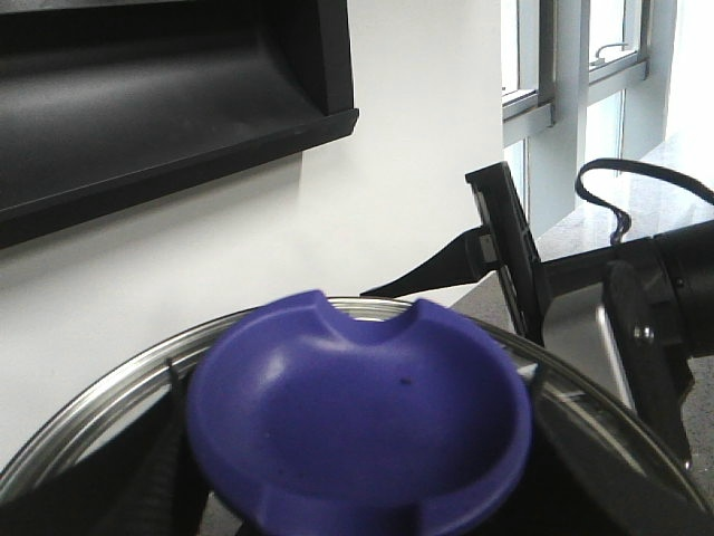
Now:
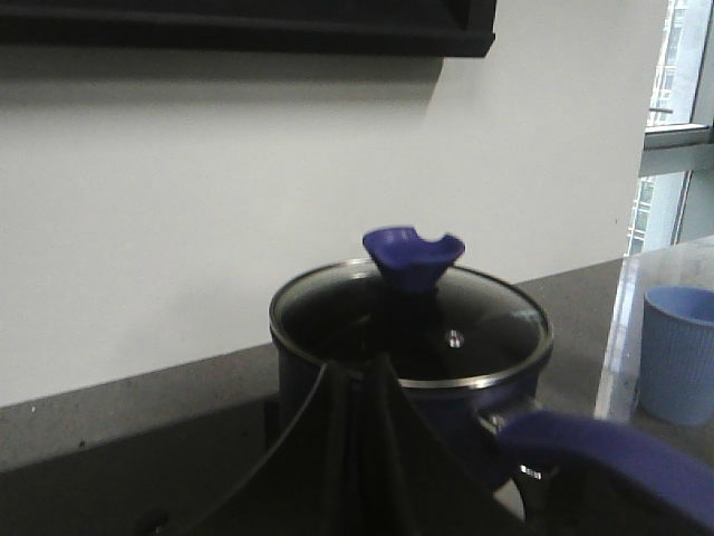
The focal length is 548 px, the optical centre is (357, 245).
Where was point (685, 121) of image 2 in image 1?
[514, 89]
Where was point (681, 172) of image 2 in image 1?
[521, 139]
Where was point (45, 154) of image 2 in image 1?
out of view
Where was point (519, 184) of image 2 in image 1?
[404, 231]
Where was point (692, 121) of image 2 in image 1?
[519, 87]
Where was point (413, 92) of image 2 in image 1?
[280, 179]
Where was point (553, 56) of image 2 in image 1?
[410, 98]
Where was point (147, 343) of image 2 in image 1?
out of view
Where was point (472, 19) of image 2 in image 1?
[332, 103]
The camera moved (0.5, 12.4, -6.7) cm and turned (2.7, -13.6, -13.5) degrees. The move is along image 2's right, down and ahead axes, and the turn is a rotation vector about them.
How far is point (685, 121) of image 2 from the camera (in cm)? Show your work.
In image 1: (514, 89)
Lens distortion: small
With the camera's turn undone = (514, 89) rotated by (-2.7, 13.6, 13.5) degrees = (698, 162)
Shift in y = 162 - 121 = 41 px
Pixels from centre = 162 - 245 = -83 px
Depth = (focal length * move down - pixels from centre * move ahead) / shift = (548 * 12.4 - (-83) * (-6.7)) / 41 = (6795.2 - 556.1) / 41 = 6239.1 / 41 = 152.2 cm
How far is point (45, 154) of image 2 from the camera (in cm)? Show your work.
In image 1: out of view, so can't triangulate
Depth ≈ 43.7 cm
